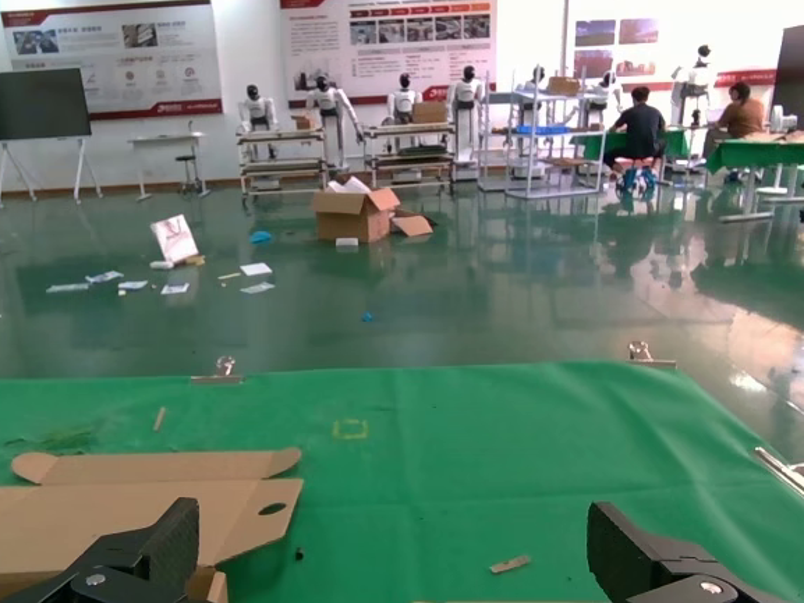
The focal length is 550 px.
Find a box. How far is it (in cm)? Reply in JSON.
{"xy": [347, 215], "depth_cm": 427.0}
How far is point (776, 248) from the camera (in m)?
4.22
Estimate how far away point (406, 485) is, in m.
0.53
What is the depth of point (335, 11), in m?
6.14
